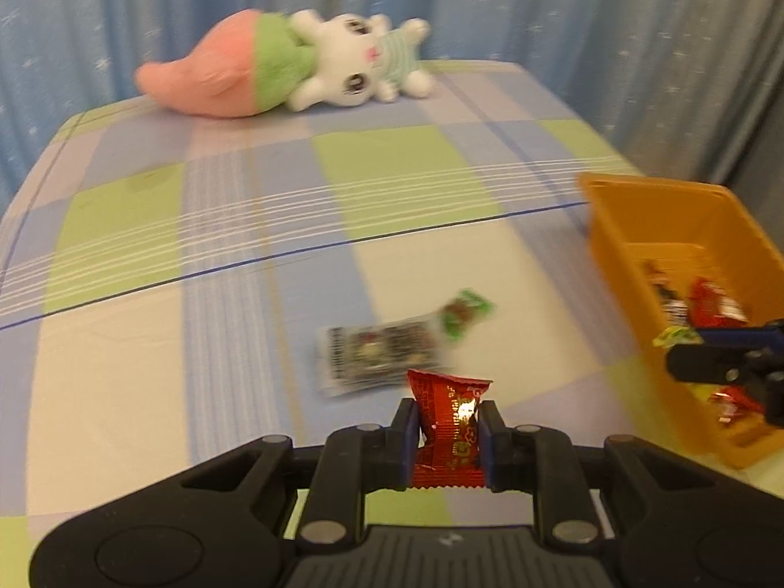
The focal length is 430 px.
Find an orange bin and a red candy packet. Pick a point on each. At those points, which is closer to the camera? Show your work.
Orange bin: at (693, 229), depth ≈ 41.5 cm
Red candy packet: at (447, 461), depth ≈ 13.8 cm
Compare the depths: 13.8 < 41.5
Answer: red candy packet
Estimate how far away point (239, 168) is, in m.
0.393
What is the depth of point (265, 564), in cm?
5.0
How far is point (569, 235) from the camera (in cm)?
40.1
